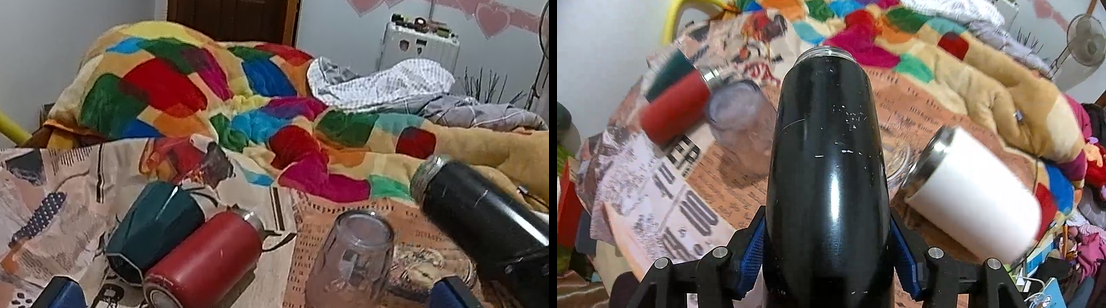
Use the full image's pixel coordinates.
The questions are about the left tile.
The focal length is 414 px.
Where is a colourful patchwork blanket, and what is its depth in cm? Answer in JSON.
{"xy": [230, 107], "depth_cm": 92.8}
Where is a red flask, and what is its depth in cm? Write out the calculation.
Position in the image: (203, 275)
Edges: (178, 245), (227, 294)
Size in the image = √((227 − 178)² + (294 − 245)²) = 69 px
Actual size ≈ 5.9 cm
Depth = focal length × actual size / size in the image = 414 × 5.9 / 69 = 35.4 cm
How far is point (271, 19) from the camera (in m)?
2.726
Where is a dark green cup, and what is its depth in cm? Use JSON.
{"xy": [149, 228], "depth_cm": 35.4}
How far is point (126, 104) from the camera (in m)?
0.750
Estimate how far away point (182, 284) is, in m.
0.305
